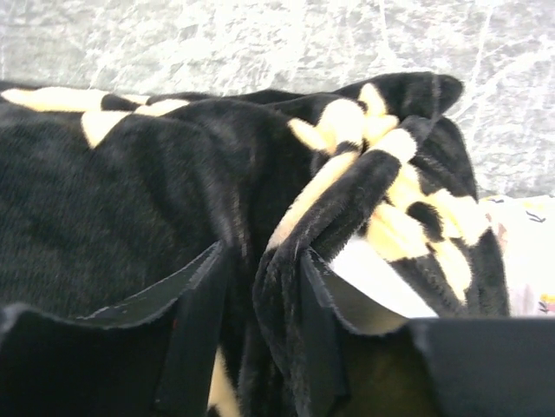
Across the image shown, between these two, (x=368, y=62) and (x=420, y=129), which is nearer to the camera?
(x=420, y=129)

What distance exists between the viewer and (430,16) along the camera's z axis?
41.7 cm

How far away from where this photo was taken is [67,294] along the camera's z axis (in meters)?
0.133

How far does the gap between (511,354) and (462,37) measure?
50.7 cm

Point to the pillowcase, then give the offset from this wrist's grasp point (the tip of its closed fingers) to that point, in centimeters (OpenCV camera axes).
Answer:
(130, 191), offset (-6.4, -2.7, 1.3)

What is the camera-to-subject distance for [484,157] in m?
0.431

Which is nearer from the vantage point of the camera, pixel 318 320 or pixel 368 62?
pixel 318 320

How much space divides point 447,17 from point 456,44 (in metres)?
0.035

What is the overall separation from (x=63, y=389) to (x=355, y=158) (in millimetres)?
173

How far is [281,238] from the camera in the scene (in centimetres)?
15.5

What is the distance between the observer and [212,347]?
0.116 m

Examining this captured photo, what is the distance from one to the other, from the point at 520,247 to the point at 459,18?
29.2 centimetres

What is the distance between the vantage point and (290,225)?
0.517 ft

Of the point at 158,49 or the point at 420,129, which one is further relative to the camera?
the point at 158,49

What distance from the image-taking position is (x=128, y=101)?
245mm

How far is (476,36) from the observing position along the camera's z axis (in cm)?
43.1

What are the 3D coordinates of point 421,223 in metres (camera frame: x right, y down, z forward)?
(0.098, 0.009, 0.228)

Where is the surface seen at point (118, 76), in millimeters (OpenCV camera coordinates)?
(-158, -134, 337)
